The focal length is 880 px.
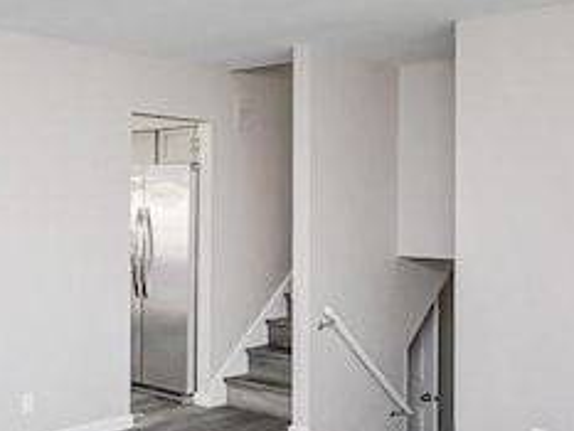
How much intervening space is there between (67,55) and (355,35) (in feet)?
5.53

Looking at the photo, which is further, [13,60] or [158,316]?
[158,316]

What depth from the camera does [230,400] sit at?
636 centimetres

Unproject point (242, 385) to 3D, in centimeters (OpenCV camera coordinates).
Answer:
(-33, 122, 629)

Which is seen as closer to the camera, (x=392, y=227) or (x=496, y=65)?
(x=496, y=65)

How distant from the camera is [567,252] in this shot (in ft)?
14.8

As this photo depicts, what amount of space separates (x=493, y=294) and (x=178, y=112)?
7.99ft

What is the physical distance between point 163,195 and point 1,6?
2.48 meters

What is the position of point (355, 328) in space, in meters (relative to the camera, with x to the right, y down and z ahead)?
(0.43, 0.75, 5.89)

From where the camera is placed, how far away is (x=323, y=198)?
18.3 feet

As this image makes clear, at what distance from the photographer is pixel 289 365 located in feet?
20.4

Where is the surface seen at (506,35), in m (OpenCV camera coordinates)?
(1.08, -0.90, 4.70)

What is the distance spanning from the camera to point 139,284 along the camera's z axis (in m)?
6.62

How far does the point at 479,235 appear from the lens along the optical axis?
15.8 ft

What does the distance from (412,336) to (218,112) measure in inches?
84.2

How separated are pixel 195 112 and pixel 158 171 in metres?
0.64

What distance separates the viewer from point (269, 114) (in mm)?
6828

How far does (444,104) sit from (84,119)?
2409mm

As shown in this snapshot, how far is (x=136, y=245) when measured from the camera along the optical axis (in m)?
6.59

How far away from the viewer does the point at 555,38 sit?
454cm
